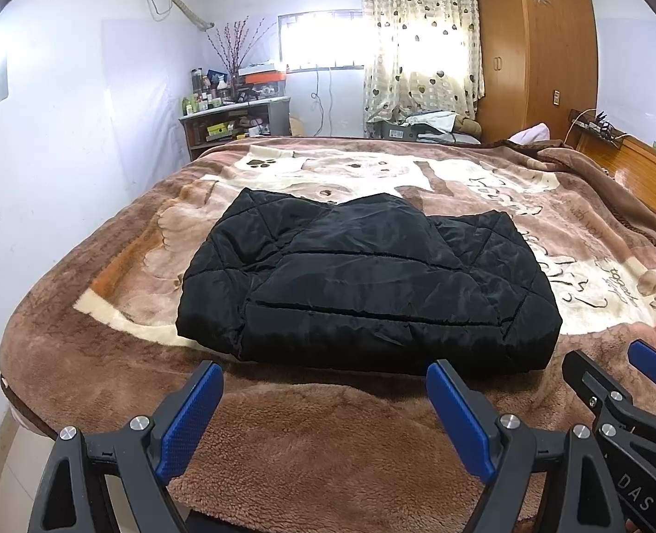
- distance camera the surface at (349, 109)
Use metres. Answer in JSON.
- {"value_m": 1.99}
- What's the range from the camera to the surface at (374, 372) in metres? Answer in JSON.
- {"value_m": 0.34}
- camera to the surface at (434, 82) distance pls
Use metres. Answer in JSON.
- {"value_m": 1.75}
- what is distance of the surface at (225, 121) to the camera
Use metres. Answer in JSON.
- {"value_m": 1.83}
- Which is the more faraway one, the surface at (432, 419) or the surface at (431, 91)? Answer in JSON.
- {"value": "surface at (431, 91)"}
